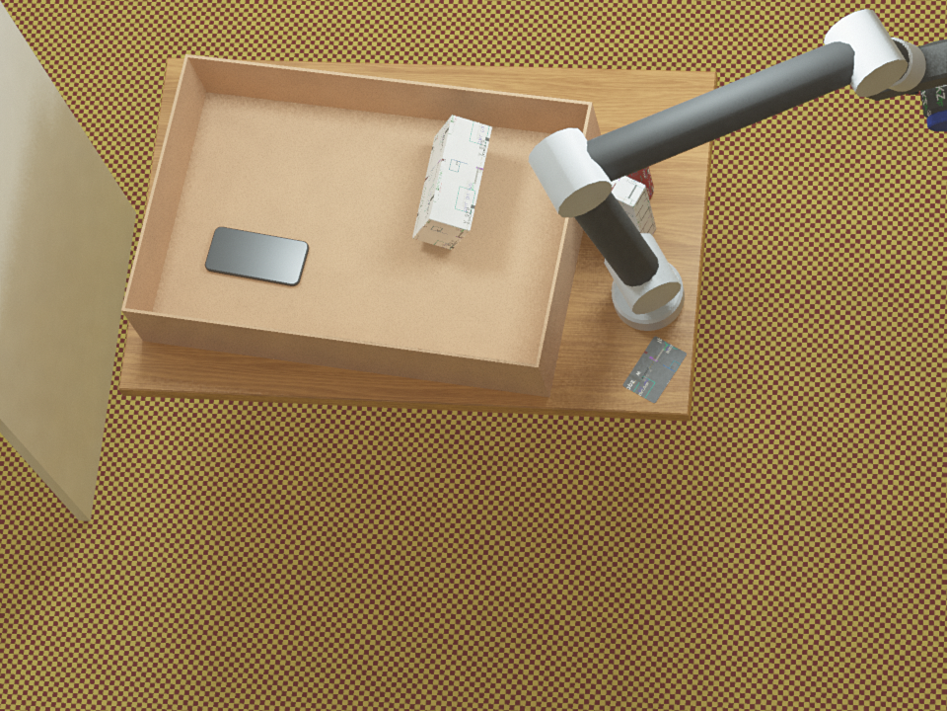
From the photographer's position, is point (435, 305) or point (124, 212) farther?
point (124, 212)

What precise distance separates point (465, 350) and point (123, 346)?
966 millimetres

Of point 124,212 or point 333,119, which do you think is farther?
point 124,212

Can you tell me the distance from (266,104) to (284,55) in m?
0.755

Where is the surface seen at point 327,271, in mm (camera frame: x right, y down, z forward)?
(-210, -121, 4464)

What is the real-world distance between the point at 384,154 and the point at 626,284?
46.7 centimetres

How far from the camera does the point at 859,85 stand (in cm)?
397.7

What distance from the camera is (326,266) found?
14.655ft

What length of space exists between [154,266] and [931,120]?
1.123m

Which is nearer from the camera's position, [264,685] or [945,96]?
[945,96]

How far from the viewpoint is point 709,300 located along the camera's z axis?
5.038 metres

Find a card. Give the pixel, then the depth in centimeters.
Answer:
(654,369), 433.6 centimeters

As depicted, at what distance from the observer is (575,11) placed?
5259 mm

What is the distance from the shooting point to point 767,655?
481.7cm

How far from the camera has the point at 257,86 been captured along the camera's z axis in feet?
14.884

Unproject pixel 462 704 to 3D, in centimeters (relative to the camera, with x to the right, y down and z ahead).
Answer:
(-1.8, 54.5, 486.4)

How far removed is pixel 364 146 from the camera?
178.12 inches

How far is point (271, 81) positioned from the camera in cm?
450.9
